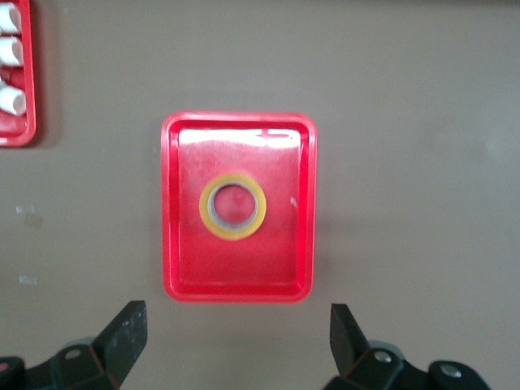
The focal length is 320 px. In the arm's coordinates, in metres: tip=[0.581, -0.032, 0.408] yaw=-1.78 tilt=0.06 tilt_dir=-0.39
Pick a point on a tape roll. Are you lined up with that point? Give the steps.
Tape roll: at (228, 231)
Going straight down, the gripper lands at: (251, 218)
Offset right in the image ≈ -0.039 m
Offset up in the image ≈ -0.019 m
Image right, in the arm's axes = (cos(yaw), sin(yaw)) = (cos(-1.78), sin(-1.78)) = (-0.208, -0.978)
Image up, in the arm's axes = (-sin(yaw), cos(yaw)) = (0.978, -0.208)
Move = offset right × image right + offset up × image up = -0.039 × (-0.208, -0.978) + (-0.019) × (0.978, -0.208) = (-0.010, 0.042) m
New position = tip + move = (0.581, -0.032) + (-0.010, 0.042) = (0.571, 0.010) m
Length of the move = √((-0.010)² + 0.042²) = 0.043 m
Lined up (within 0.02 m)? 0.043 ≥ 0.02, so no
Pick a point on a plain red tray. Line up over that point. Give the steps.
Plain red tray: at (264, 266)
Going straight down, the gripper lands at: (251, 218)
Offset right in the image ≈ 0.021 m
Offset up in the image ≈ -0.096 m
Image right, in the arm's axes = (cos(yaw), sin(yaw)) = (cos(-1.78), sin(-1.78)) = (-0.208, -0.978)
Image up, in the arm's axes = (-sin(yaw), cos(yaw)) = (0.978, -0.208)
Move = offset right × image right + offset up × image up = 0.021 × (-0.208, -0.978) + (-0.096) × (0.978, -0.208) = (-0.098, -0.001) m
New position = tip + move = (0.581, -0.032) + (-0.098, -0.001) = (0.483, -0.033) m
Length of the move = √((-0.098)² + (-0.001)²) = 0.098 m
Lined up before moving (within 0.02 m)? 0.098 ≥ 0.02, so no
